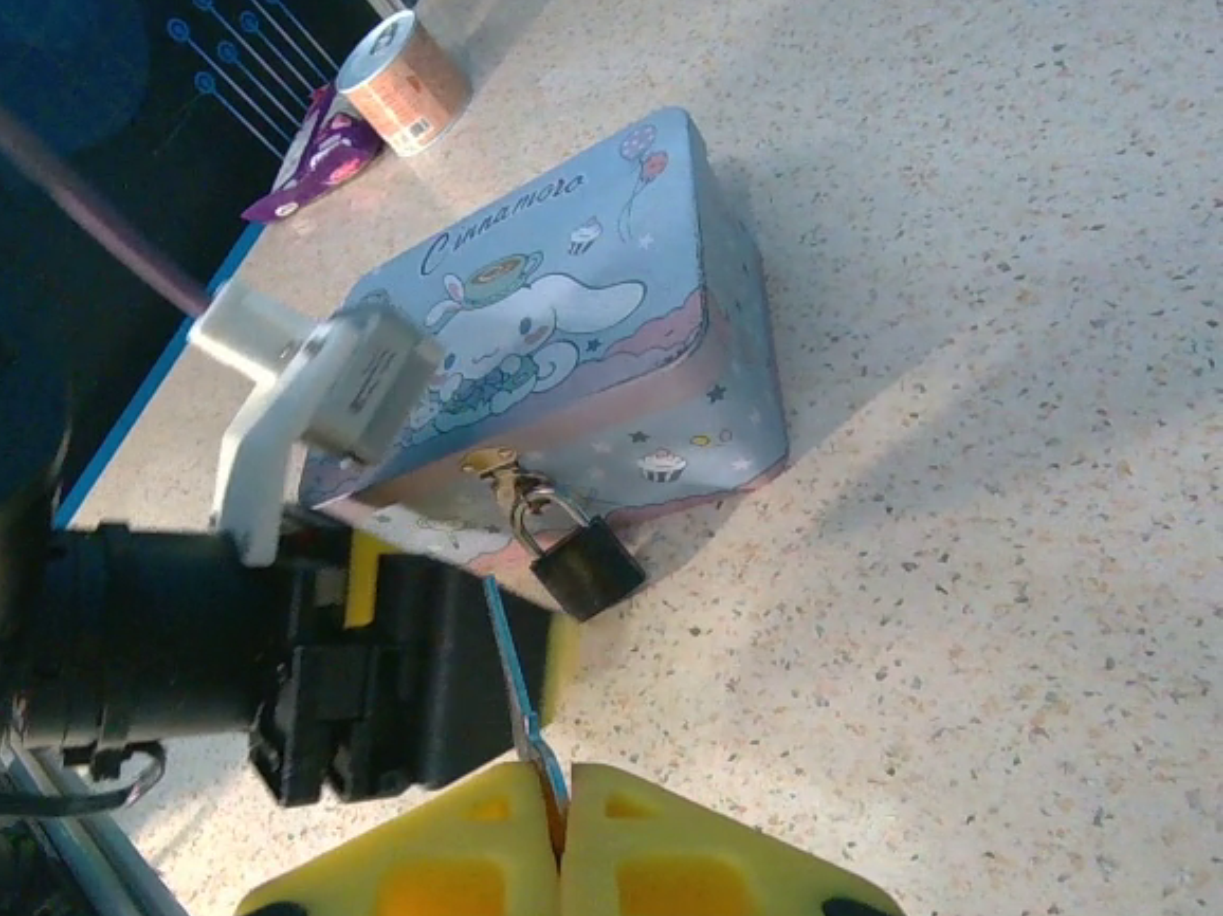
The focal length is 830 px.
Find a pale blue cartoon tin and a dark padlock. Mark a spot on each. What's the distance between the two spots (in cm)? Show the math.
Pale blue cartoon tin: pixel (595, 305), depth ≈ 25.2 cm
Dark padlock: pixel (591, 574), depth ≈ 25.5 cm
Difference in the image plane ≈ 8.2 cm
Depth difference = 25.5 − 25.2 = 0.3 cm
Straight-line distance = √(difference in the image plane² + depth difference²) = √(8.2² + 0.3²) = 8.2 cm
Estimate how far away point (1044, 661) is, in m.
0.215
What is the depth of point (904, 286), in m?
0.299
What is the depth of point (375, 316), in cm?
22.6
